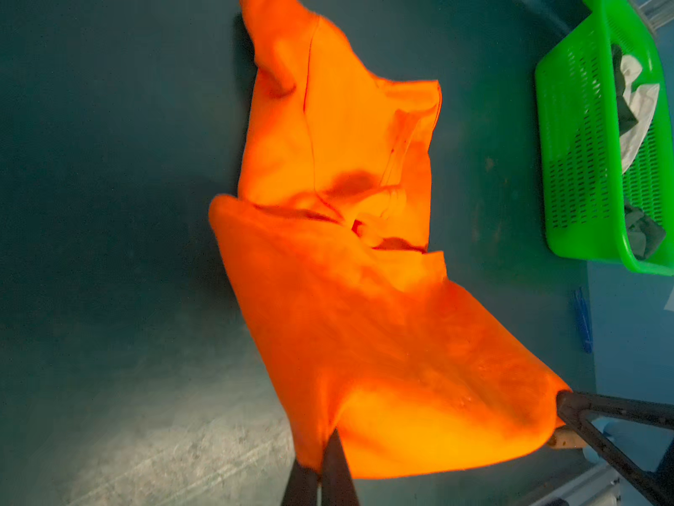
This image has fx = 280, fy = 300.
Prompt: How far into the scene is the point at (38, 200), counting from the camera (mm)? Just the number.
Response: 157

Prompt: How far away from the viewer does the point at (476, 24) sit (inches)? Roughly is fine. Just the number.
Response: 17

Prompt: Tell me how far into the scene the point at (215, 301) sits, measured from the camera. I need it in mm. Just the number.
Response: 202

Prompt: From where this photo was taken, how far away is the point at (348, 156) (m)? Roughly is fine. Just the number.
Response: 0.26

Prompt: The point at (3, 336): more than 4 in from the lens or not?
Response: yes

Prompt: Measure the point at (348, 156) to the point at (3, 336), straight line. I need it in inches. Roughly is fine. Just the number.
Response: 10

